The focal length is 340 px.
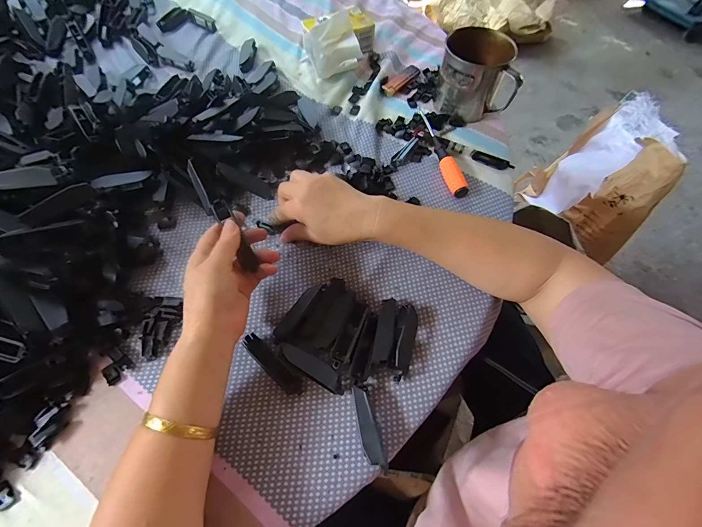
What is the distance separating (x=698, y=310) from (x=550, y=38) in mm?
1717

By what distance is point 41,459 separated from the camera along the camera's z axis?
0.971 ft

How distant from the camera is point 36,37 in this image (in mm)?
559

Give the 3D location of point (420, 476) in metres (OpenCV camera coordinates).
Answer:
(0.088, 0.270, 0.428)

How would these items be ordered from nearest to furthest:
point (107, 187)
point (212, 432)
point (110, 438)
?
point (212, 432) < point (110, 438) < point (107, 187)

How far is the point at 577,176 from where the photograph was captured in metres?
0.91

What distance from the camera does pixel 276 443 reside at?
0.30m

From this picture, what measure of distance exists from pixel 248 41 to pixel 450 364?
602 mm

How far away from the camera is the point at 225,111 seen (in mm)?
444

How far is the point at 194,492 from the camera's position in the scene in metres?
0.26

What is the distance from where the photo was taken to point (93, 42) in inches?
22.58

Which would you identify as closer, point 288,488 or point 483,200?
point 288,488

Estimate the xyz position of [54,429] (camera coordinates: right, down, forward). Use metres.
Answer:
(-0.265, 0.148, 0.300)

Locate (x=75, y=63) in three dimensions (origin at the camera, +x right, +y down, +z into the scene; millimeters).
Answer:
(-449, -325, 550)

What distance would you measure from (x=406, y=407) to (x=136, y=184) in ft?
1.32

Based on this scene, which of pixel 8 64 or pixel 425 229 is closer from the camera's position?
pixel 425 229

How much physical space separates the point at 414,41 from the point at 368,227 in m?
0.46

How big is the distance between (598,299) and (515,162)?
5.281 ft

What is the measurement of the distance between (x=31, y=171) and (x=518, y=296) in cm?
50.9

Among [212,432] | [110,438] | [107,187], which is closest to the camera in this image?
[212,432]

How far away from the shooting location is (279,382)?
1.071 ft

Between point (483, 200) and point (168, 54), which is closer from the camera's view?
point (483, 200)

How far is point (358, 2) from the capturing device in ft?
2.17
